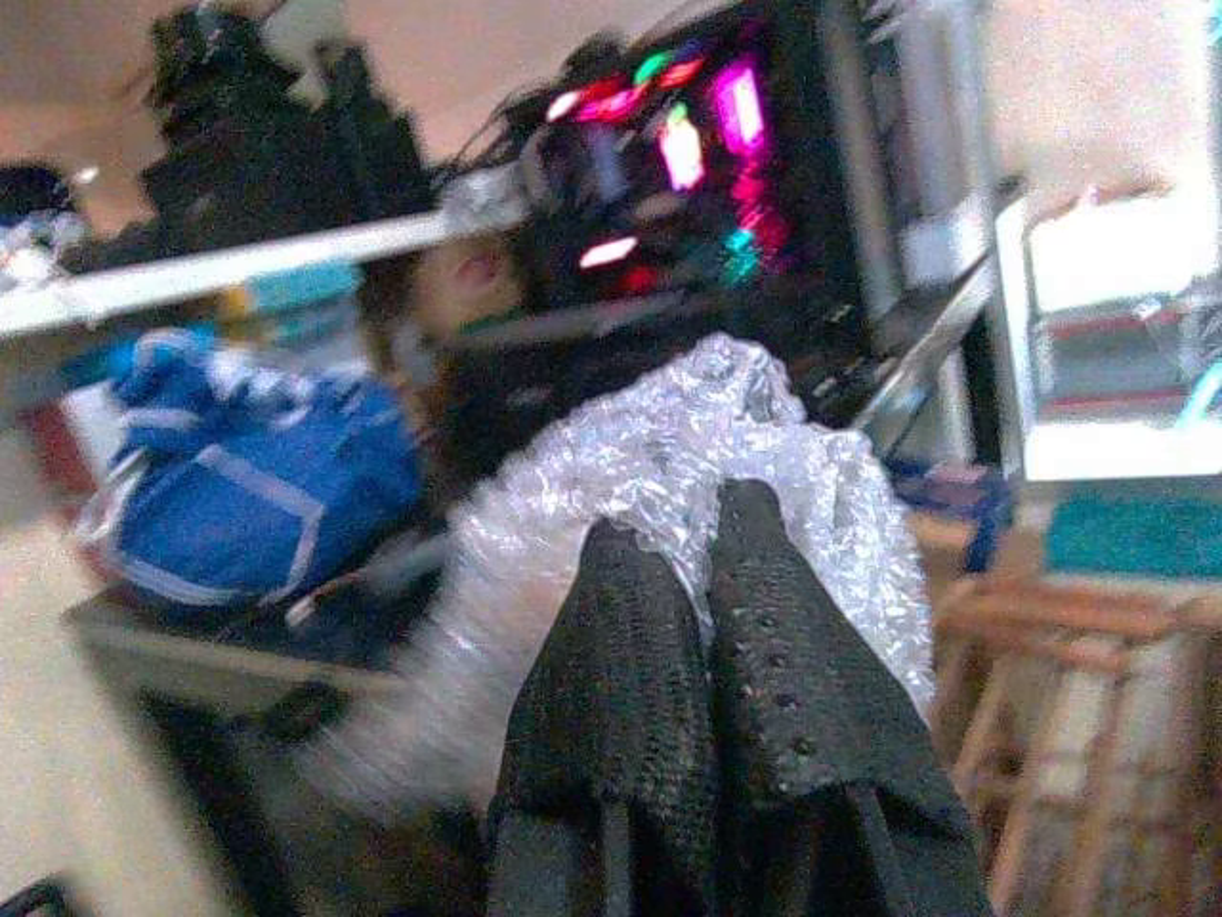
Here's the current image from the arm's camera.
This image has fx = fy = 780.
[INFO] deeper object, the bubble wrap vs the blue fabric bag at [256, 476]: The blue fabric bag
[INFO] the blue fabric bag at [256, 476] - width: 25.4 cm
